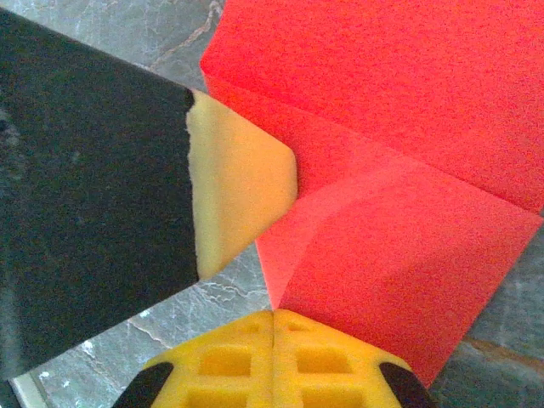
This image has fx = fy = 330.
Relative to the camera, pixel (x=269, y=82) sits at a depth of 97mm.
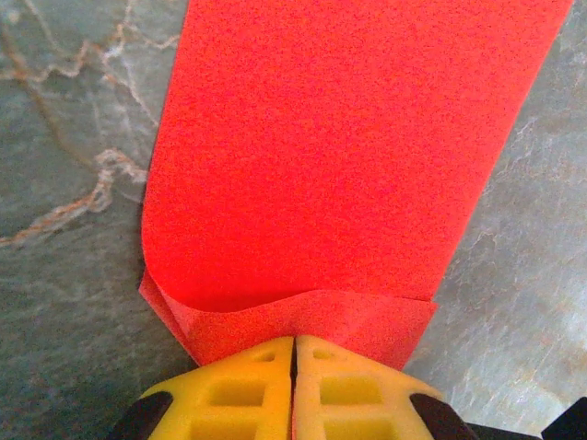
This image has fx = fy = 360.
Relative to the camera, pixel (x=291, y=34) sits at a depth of 66mm.
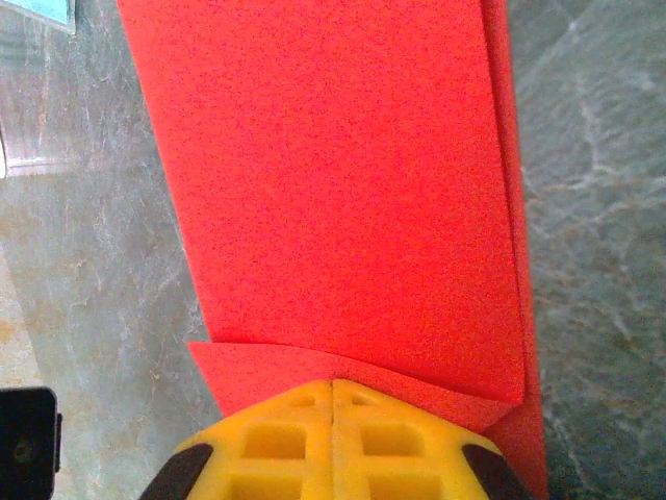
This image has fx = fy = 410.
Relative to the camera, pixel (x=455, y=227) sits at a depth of 63mm.
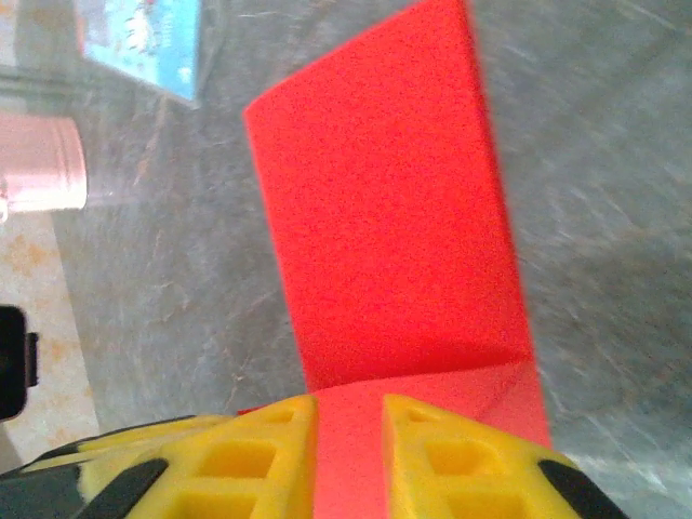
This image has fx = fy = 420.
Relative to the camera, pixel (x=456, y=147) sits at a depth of 116mm.
